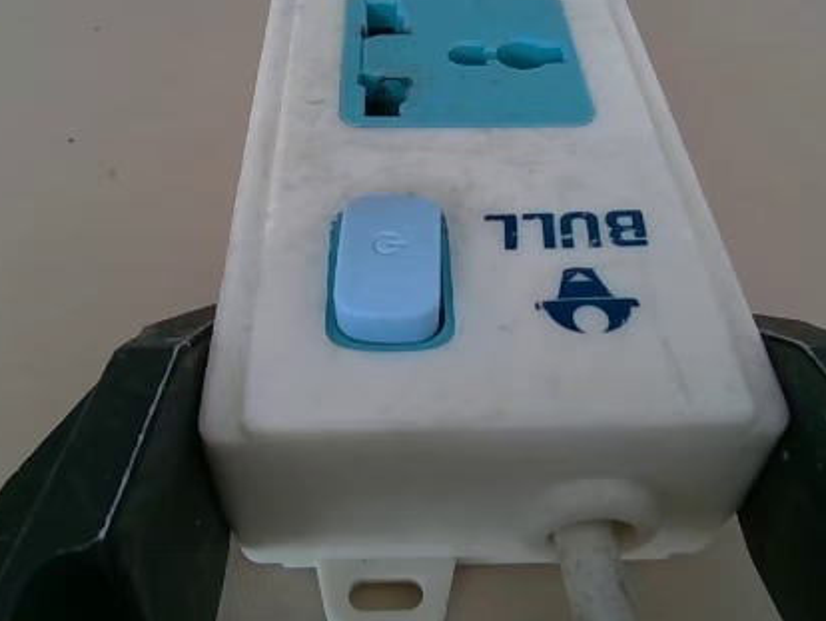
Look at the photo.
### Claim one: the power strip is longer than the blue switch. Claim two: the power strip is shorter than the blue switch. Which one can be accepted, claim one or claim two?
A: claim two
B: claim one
B

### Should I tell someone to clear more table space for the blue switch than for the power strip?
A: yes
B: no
B

